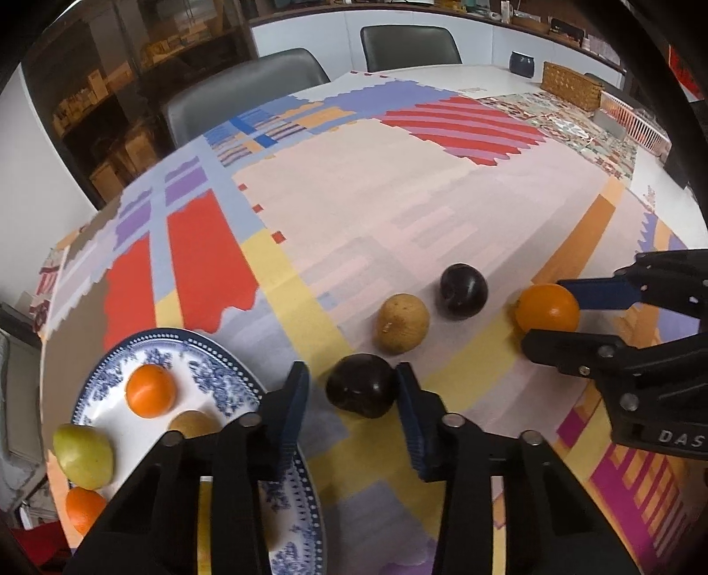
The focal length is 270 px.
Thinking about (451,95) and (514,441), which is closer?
(514,441)

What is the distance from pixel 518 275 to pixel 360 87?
465mm

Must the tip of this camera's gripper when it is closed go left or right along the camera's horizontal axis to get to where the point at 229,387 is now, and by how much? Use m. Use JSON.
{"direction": "left", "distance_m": 0.061}

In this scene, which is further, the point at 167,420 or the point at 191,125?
the point at 191,125

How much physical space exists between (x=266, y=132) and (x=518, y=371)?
396mm

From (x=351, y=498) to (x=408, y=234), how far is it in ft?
0.522

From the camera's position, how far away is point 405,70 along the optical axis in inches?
18.34

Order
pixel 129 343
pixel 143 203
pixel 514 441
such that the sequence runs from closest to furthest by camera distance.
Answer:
pixel 514 441 → pixel 129 343 → pixel 143 203

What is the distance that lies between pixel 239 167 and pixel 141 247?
143 millimetres

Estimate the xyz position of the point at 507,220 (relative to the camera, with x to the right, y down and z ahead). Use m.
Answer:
(0.117, -0.060, 0.173)

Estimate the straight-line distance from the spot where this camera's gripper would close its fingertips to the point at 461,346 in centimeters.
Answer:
5.8

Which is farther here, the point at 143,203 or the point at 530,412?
the point at 143,203

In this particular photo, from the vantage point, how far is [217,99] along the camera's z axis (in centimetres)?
39.2

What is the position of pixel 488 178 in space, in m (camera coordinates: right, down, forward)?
(0.123, -0.109, 0.203)

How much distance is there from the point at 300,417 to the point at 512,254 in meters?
0.161

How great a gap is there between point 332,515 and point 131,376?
13.1 centimetres

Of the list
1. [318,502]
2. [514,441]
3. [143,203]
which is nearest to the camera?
[514,441]

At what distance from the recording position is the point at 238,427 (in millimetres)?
73

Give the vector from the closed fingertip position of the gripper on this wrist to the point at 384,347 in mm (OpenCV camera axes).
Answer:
(17, -11, 7)

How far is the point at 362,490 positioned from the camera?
101 mm

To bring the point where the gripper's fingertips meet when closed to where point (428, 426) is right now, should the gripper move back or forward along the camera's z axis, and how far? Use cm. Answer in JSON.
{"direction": "back", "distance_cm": 5.3}

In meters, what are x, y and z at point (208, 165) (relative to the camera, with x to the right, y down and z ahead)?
(-0.189, -0.179, 0.292)

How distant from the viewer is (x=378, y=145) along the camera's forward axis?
249 millimetres

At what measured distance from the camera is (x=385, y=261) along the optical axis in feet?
0.546

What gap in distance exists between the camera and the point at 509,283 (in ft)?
0.482

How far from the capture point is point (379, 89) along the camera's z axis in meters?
0.378

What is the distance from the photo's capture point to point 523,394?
113 millimetres
